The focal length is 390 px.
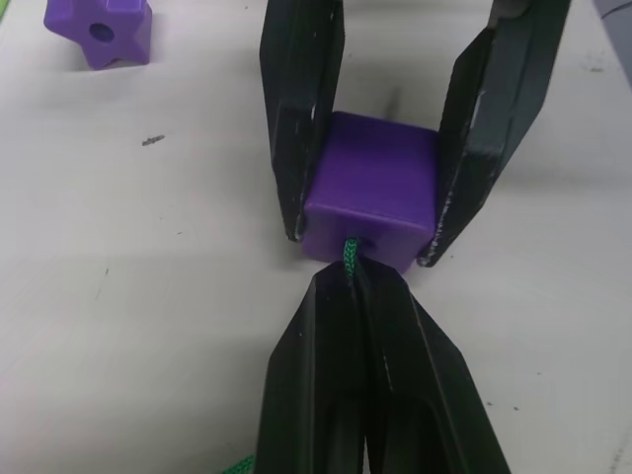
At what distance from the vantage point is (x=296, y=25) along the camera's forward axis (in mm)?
77

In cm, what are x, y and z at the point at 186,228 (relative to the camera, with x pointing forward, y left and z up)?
(11.5, 3.9, 0.2)

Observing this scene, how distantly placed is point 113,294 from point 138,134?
2.36 inches

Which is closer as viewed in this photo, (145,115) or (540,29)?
(540,29)

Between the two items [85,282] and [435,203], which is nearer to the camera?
[435,203]

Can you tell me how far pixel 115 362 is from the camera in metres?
0.097

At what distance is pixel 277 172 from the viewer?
8.6 cm

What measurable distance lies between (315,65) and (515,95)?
39 millimetres

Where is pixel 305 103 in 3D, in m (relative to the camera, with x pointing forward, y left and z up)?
(0.077, 0.002, 0.027)

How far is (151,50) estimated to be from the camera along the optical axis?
0.511 feet

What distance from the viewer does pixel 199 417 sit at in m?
0.090

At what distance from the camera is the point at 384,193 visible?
0.277ft

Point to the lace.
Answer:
[350,255]

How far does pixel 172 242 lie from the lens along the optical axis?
0.113 meters

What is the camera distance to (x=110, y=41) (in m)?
0.140

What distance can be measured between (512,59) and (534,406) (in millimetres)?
78

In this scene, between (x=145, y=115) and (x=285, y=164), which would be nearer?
(x=285, y=164)

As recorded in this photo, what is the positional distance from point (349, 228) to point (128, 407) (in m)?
0.068
